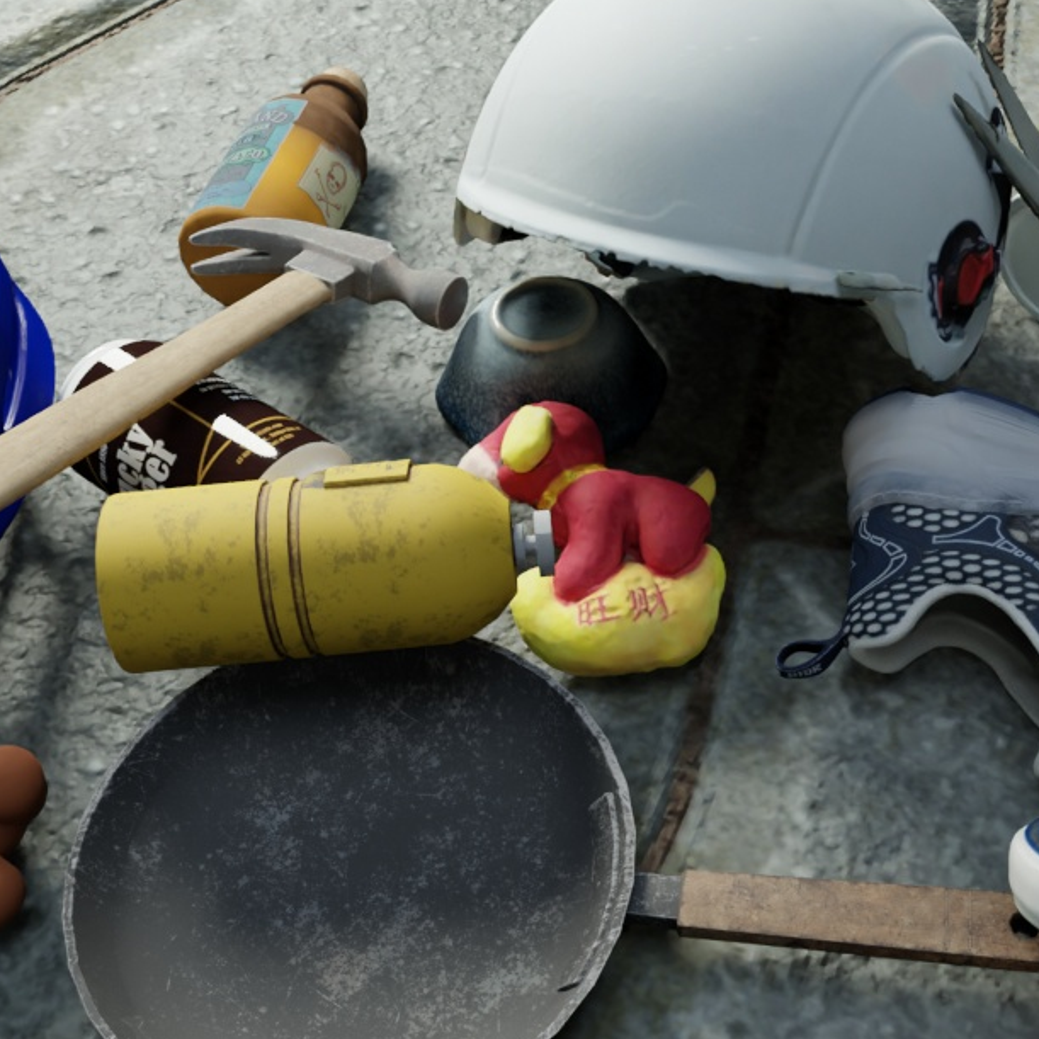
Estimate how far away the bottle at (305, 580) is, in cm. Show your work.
Edges: (94, 583), (513, 540)
True span ≈ 16.1 cm
Span in pixels = √((513 − 94)² + (583 − 540)²) = 421 px
Focal length ≈ 1560 px
Distance from the camera = focal length × true span / span in pixels = 1560 × 16.1 / 421 = 59.7 cm
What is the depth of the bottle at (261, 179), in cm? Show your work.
Edges: (365, 84), (202, 290)
True span ≈ 13.8 cm
Span in pixels = √((365 − 202)² + (290 − 84)²) = 263 px
Distance from the camera = focal length × true span / span in pixels = 1560 × 13.8 / 263 = 81.9 cm
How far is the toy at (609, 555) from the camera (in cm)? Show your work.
Edges: (571, 404), (573, 676)
True span ≈ 11.4 cm
Span in pixels = √((573 − 571)² + (676 − 404)²) = 272 px
Distance from the camera = focal length × true span / span in pixels = 1560 × 11.4 / 272 = 65.4 cm
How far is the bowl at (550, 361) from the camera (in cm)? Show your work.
Edges: (437, 383), (667, 383)
True span ≈ 10.7 cm
Span in pixels = 667 − 437 = 230 px
Distance from the camera = focal length × true span / span in pixels = 1560 × 10.7 / 230 = 72.6 cm
